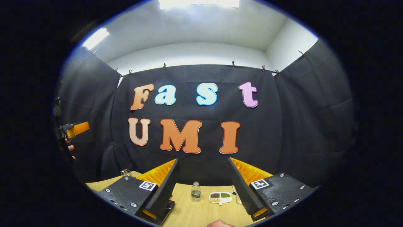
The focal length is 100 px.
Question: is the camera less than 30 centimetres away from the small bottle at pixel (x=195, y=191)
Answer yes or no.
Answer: No

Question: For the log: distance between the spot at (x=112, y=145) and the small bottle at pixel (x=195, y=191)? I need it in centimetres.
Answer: 100.9 centimetres

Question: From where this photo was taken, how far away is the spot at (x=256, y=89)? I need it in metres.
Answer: 0.778 metres

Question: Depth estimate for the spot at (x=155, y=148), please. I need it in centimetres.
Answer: 80.8 centimetres

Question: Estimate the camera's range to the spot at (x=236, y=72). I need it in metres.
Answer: 0.815 metres

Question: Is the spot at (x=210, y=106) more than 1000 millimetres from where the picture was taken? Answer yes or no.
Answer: No

